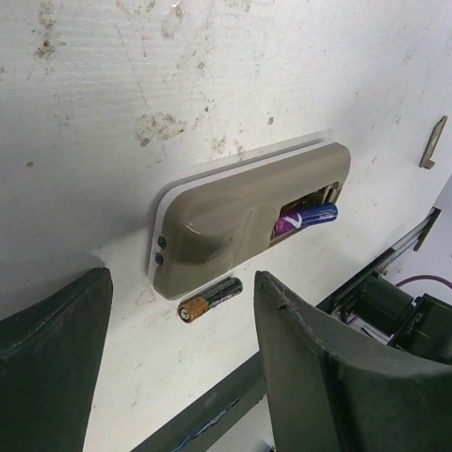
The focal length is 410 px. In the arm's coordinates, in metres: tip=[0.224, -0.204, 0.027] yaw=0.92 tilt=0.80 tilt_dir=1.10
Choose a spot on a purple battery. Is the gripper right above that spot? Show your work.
Purple battery: pixel (298, 218)
Spot straight below the gripper: (162, 262)
Offset right in the picture: about 0.076 m
Offset up in the picture: about -0.017 m, ignoring height (the point only appears above the landing spot because of the viewpoint)
Picture right, in the arm's axes = (cos(yaw), sin(yaw)) = (cos(0.92), sin(0.92)) = (0.606, 0.796)
Picture up, in the arm's axes = (-sin(yaw), cos(yaw)) = (-0.796, 0.606)
Move = offset right * picture right + offset up * picture up = 0.076 * (0.606, 0.796) + (-0.017) * (-0.796, 0.606) = (0.060, 0.050) m
Goal = tip + move = (0.224, -0.204) + (0.060, 0.050) = (0.284, -0.154) m
Length of the move = sqrt(0.060^2 + 0.050^2) = 0.078 m
Lined up (within 0.02 m)? 0.078 >= 0.02, so no
